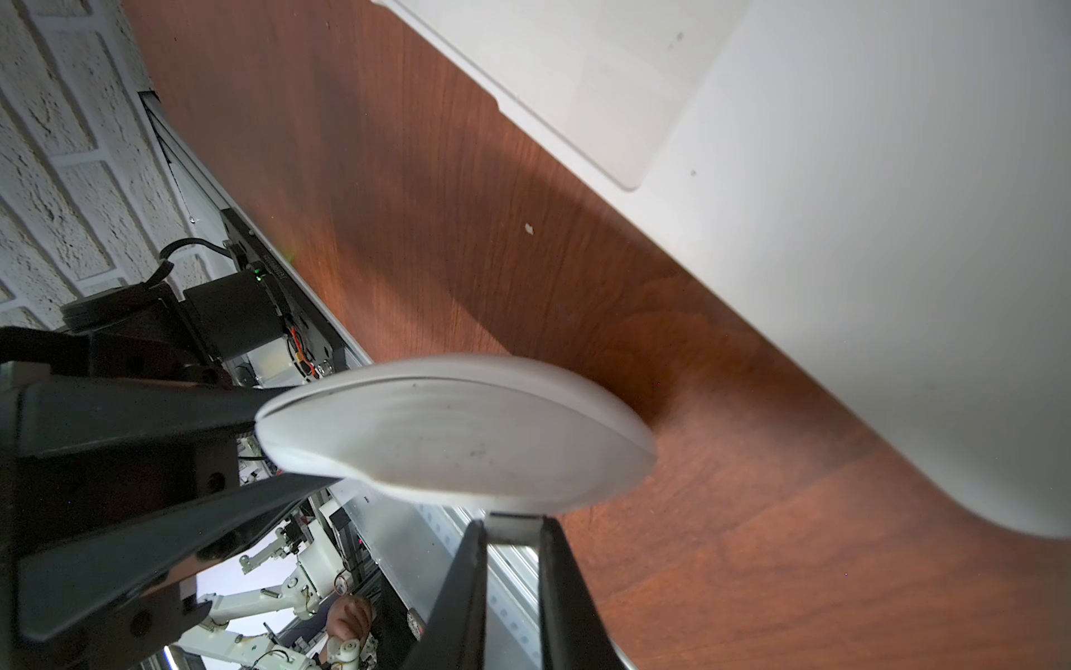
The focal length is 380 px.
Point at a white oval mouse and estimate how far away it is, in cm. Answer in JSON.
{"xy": [500, 434], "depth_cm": 8.3}
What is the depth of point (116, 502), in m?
0.10
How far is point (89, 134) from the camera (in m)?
0.42
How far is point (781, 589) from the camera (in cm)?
11.0
